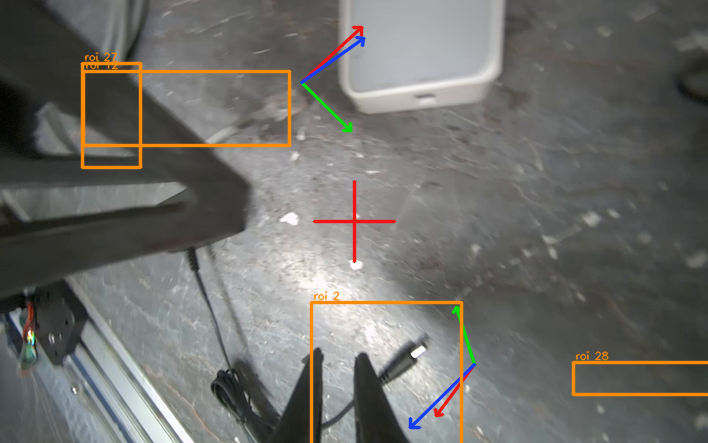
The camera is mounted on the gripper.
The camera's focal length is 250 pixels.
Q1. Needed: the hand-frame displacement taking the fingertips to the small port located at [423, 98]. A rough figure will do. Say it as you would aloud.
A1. Two inches to the right, three inches up, three inches forward.

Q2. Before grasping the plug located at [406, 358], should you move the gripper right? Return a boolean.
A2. True

